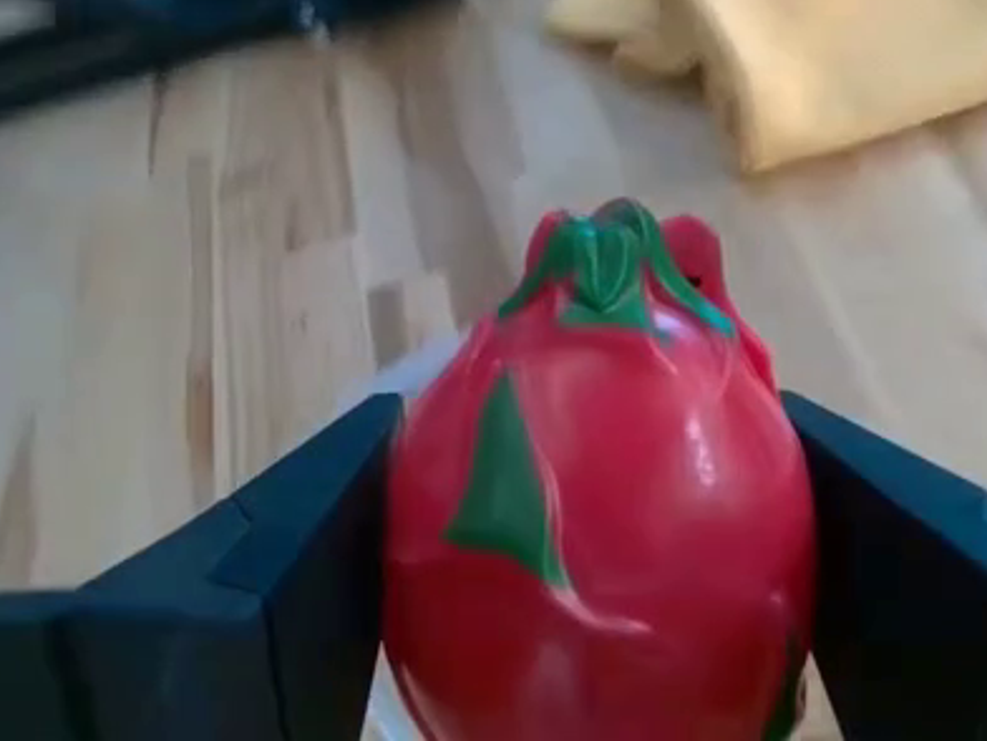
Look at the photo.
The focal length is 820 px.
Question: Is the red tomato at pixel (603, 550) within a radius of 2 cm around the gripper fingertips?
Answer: No

